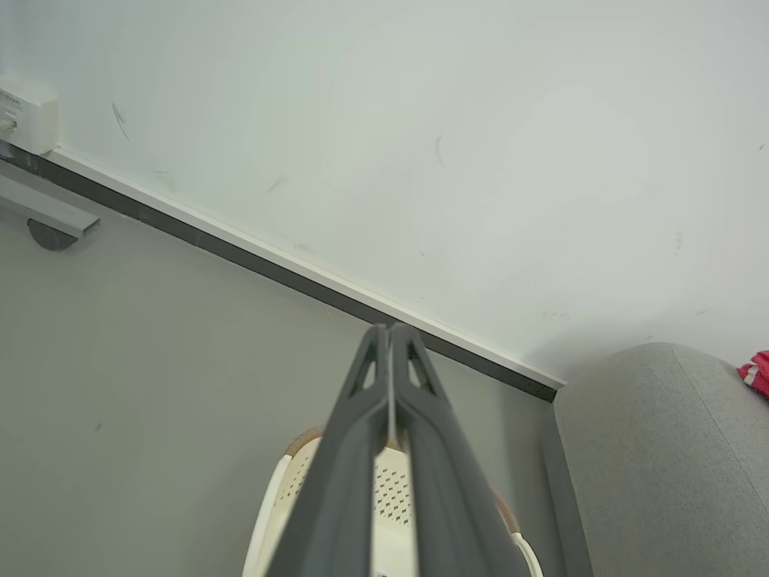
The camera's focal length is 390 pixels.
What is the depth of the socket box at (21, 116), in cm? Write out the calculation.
Physical size ≈ 10.6 cm
Opposite edges: (21, 79), (21, 148)
Apparent size = 148 − 79 = 69 px
Distance from the camera = focal length × physical size / apparent size = 390 × 10.6 / 69 = 59.9 cm
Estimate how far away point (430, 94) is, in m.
0.552
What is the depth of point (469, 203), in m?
0.645
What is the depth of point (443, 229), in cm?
68.0
